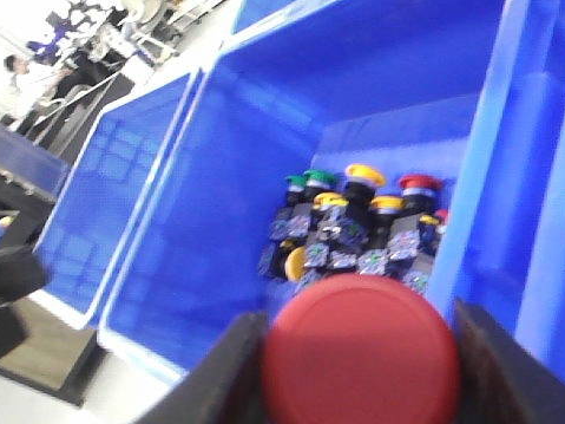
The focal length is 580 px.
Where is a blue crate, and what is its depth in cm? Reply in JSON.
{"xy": [81, 245], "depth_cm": 99.8}
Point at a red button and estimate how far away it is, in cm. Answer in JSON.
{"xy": [361, 371], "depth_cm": 10.9}
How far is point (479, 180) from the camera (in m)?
0.271
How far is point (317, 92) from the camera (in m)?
0.648
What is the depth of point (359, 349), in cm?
11.1
